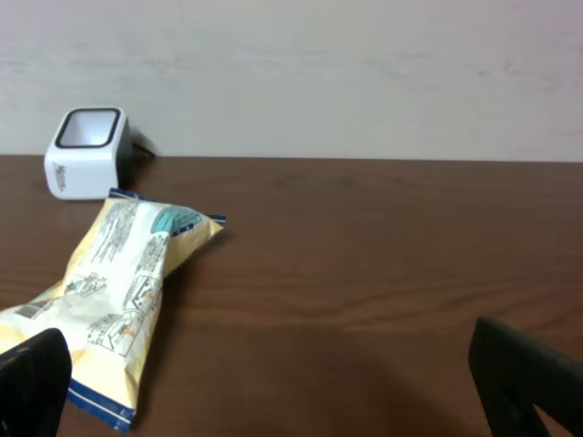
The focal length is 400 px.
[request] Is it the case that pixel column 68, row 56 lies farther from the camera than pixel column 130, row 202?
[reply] yep
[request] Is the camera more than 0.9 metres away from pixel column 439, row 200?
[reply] nope
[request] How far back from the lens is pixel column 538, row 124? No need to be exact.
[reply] 0.59 metres
